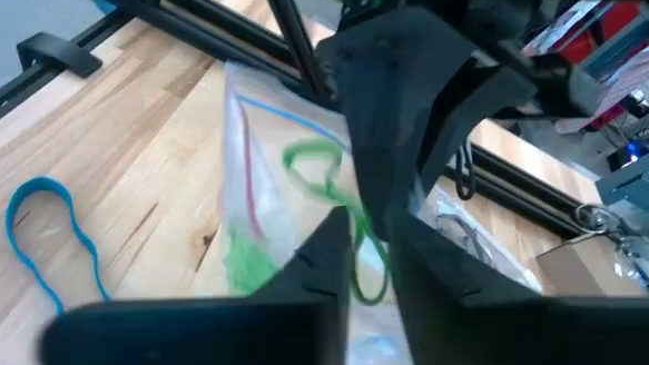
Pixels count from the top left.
1. Tell me if the blue strip located at <41, 184> is further right than the fingers.
(a) No (b) Yes
(a) No
2. How far ahead, along the approach direction, is the blue strip located at <41, 184> from the gripper fingers?
(a) 8.9 centimetres (b) 5.7 centimetres (c) 14.0 centimetres
(c) 14.0 centimetres
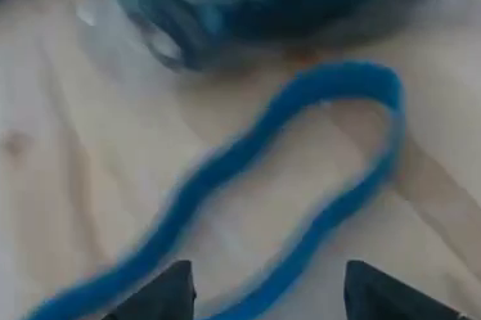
3. Tell me if the blue strip is further right than the fingers.
(a) Yes (b) No
(a) Yes
4. How far ahead, along the approach direction, is the blue strip from the gripper fingers?
(a) 6.4 centimetres (b) 0.8 centimetres (c) 3.2 centimetres (d) 1.6 centimetres
(a) 6.4 centimetres
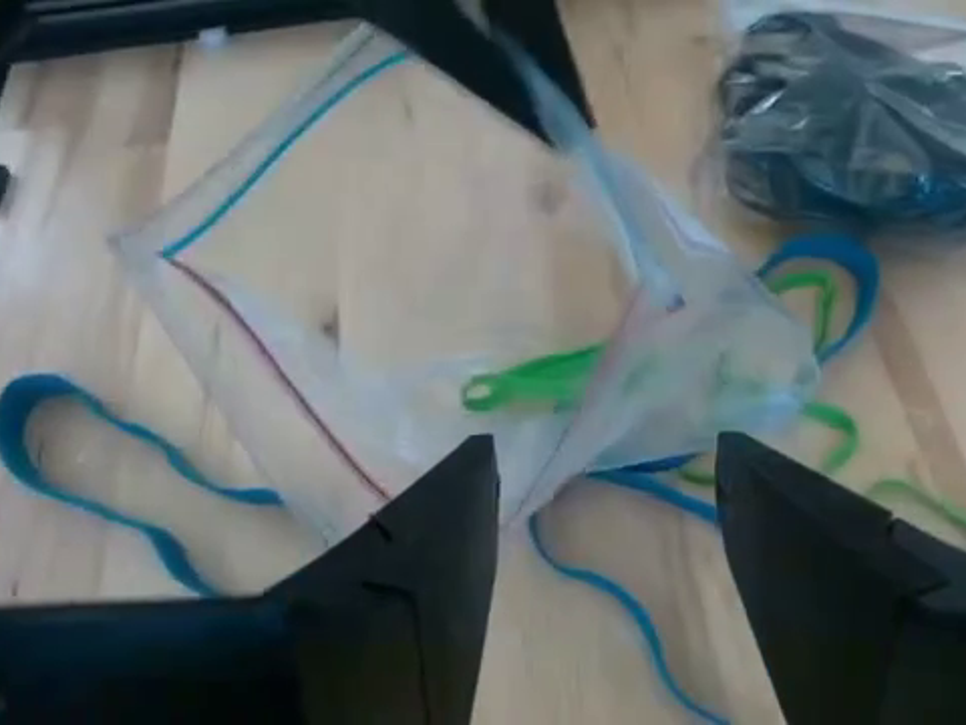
5. Tell me if the bag located at <399, 250> is further right than the fingers.
(a) No (b) Yes
(a) No
6. How far ahead, along the approach direction, is the bag located at <399, 250> from the gripper fingers?
(a) 20.0 centimetres (b) 72.8 centimetres (c) 30.8 centimetres (d) 47.4 centimetres
(a) 20.0 centimetres
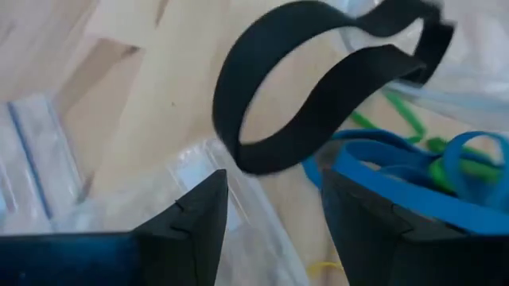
7. Tell me if the blue zip strip located at <13, 112> is further right than the fingers.
(a) No (b) Yes
(a) No
8. How far ahead, along the approach direction, is the blue zip strip located at <13, 112> from the gripper fingers?
(a) 5.0 centimetres (b) 16.5 centimetres (c) 9.1 centimetres (d) 2.7 centimetres
(a) 5.0 centimetres
